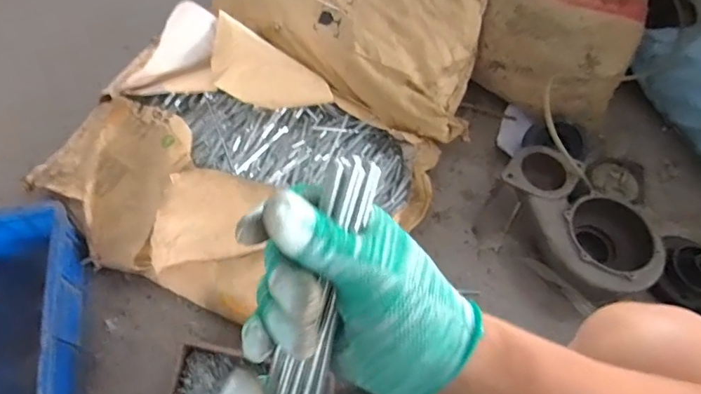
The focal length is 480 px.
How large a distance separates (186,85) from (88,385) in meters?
0.516

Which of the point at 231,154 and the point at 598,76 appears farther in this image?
the point at 598,76

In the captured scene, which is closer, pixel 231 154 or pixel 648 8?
pixel 231 154

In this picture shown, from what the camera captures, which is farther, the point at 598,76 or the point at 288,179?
the point at 598,76

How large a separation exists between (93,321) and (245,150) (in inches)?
15.26

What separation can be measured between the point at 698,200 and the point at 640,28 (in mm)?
364

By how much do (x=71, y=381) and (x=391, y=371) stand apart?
67.0cm

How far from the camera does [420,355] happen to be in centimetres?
24.8

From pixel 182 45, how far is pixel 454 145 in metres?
0.559

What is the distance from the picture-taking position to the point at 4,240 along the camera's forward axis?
2.502 feet

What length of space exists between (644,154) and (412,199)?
1.832 feet

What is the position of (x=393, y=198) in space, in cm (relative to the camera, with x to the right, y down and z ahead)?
(7.7, 0.2, 90.5)

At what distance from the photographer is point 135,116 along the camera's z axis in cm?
83.5

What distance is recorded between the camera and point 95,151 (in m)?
0.804

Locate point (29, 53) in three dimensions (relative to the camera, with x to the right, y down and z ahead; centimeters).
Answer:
(-78.9, -35.2, 108.5)

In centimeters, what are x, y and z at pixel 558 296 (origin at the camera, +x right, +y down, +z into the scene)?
(35.7, 17.0, 88.6)

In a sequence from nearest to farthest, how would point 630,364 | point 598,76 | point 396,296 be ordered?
point 396,296 → point 630,364 → point 598,76

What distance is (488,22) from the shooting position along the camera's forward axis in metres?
0.939

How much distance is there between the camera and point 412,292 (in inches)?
9.73

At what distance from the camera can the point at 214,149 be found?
34.05 inches

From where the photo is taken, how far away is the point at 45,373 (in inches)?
23.74

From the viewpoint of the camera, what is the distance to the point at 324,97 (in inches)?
34.15

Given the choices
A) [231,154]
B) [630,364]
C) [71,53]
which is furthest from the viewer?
[71,53]
